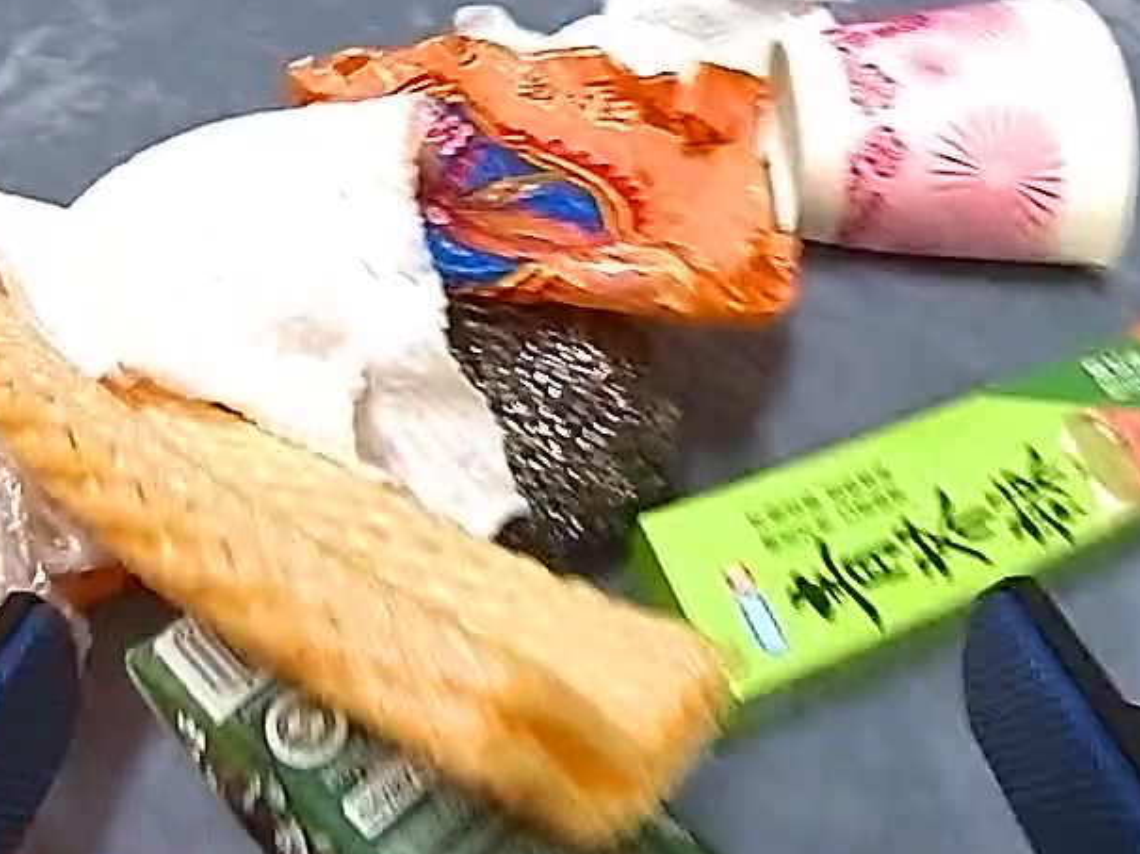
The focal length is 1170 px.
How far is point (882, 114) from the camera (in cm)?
26.4
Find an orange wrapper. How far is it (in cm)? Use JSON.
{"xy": [615, 172], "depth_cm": 22.9}
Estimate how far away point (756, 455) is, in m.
0.254
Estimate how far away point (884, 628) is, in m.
0.194
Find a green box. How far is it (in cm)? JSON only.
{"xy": [973, 492], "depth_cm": 21.1}
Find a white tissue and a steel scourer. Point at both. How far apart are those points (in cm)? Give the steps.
White tissue: pixel (257, 266), depth ≈ 21.0 cm
Steel scourer: pixel (577, 417), depth ≈ 20.7 cm
Gap in the image plane ≈ 6.4 cm
Depth gap = 21.0 - 20.7 = 0.3 cm
Straight-line distance = sqrt(gap in the image plane^2 + depth gap^2) = sqrt(6.4^2 + 0.3^2) = 6.4 cm
